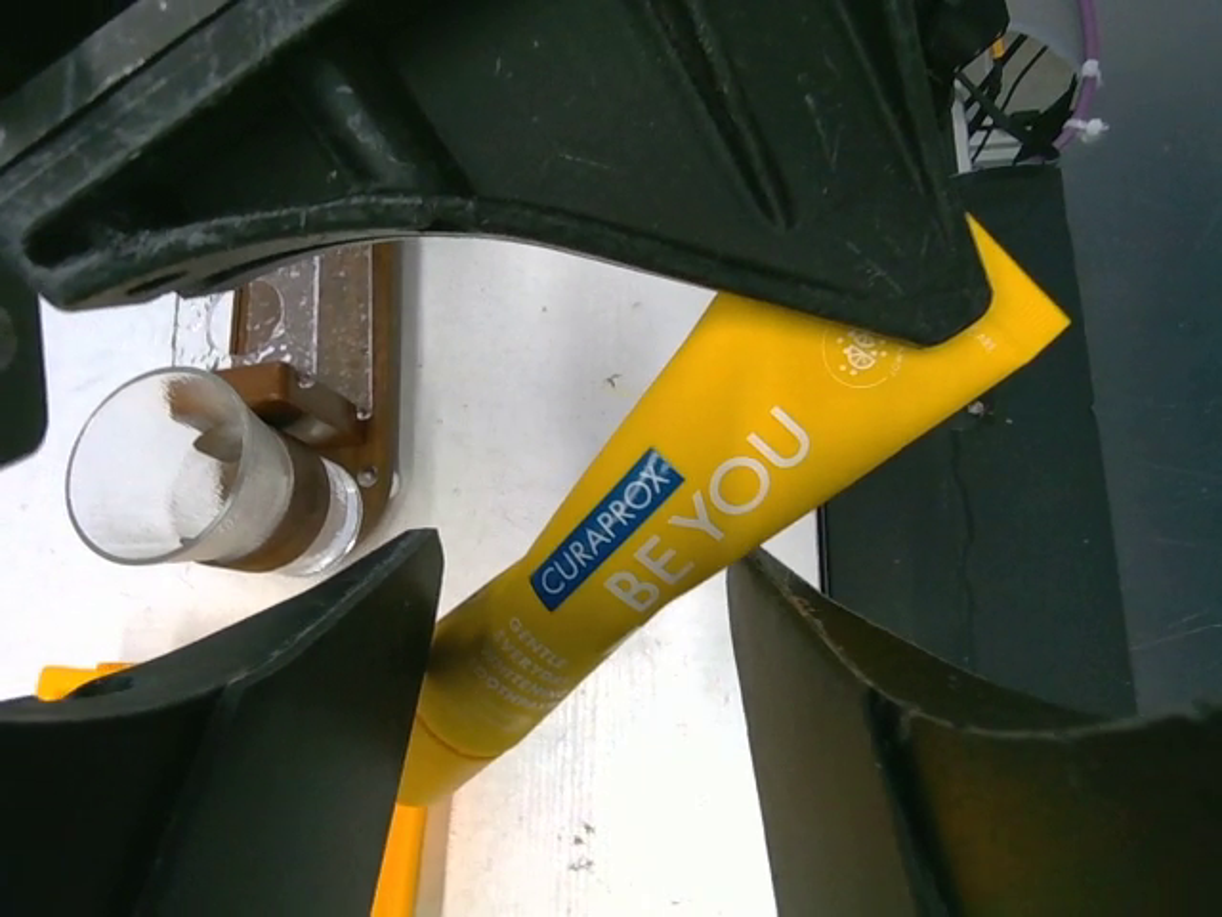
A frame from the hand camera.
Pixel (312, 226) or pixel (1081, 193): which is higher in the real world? pixel (312, 226)
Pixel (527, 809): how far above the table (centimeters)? about 0.0 cm
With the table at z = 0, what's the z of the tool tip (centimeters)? about 24.2 cm
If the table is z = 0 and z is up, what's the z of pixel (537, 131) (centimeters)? about 31.4 cm
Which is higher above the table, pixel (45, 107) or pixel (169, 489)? pixel (45, 107)
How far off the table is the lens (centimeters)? about 38.8 cm
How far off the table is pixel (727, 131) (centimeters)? about 30.5 cm
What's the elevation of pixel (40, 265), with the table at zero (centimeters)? about 33.0 cm
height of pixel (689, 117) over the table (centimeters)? about 30.8 cm
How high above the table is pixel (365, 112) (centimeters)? about 32.5 cm
